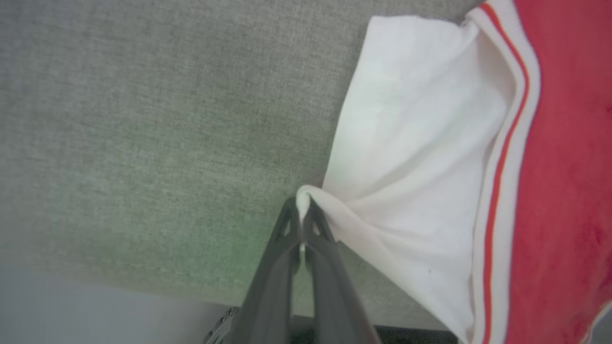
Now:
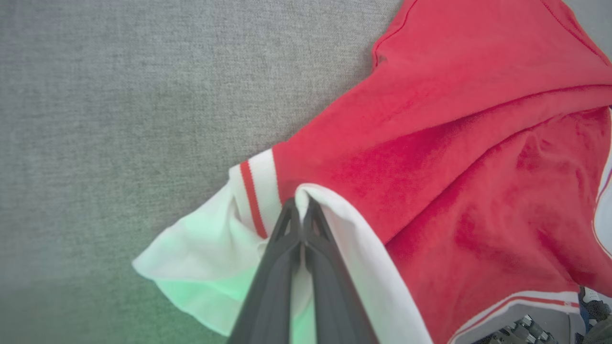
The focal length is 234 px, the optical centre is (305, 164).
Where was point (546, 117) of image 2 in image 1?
out of view
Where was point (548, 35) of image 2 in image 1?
out of view
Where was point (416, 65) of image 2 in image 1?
out of view
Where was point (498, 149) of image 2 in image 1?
out of view
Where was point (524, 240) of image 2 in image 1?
out of view
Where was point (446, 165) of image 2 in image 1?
out of view
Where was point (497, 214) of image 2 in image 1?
out of view
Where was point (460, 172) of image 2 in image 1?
out of view
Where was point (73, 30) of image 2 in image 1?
out of view
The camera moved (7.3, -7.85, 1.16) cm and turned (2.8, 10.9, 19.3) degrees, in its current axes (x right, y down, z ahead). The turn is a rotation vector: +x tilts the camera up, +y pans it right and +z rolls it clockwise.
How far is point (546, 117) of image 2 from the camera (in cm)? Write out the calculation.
In image 1: out of view, so can't triangulate
Depth by eye ≈ 14.2 cm
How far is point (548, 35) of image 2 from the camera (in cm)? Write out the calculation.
In image 1: out of view, so can't triangulate
Depth by eye ≈ 16.8 cm
